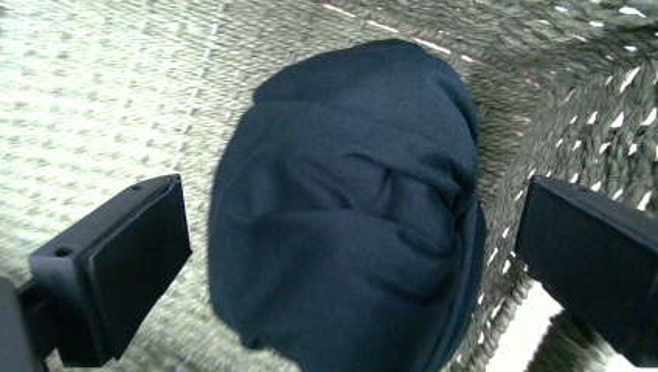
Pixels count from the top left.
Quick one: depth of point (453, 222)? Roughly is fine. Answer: It's 5 inches away.
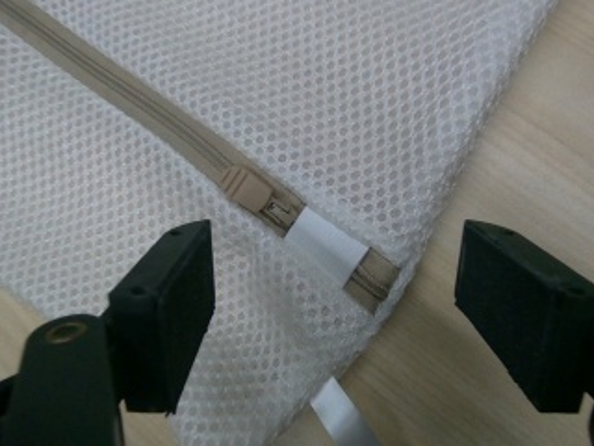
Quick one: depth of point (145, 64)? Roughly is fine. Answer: It's 6 inches away.
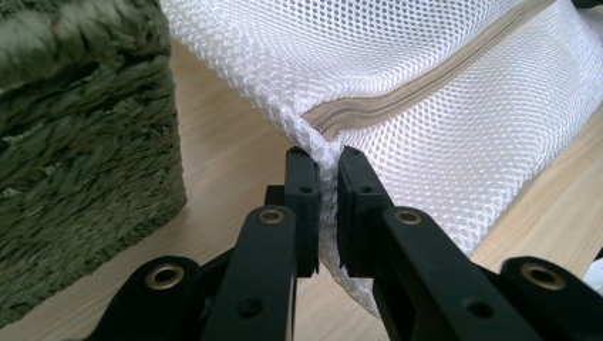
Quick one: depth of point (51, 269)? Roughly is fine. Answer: It's 4 inches away.
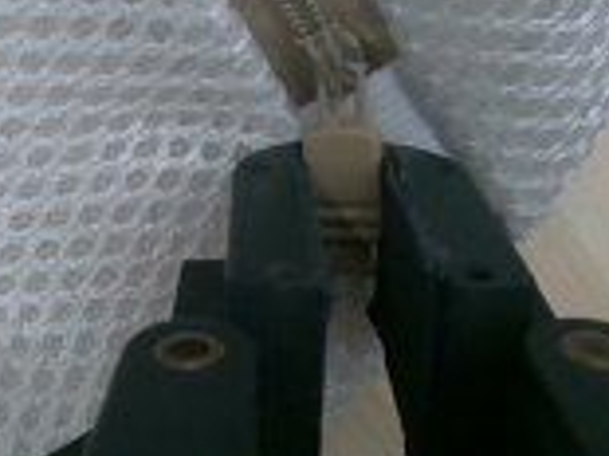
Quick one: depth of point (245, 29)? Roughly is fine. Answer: It's 4 inches away.
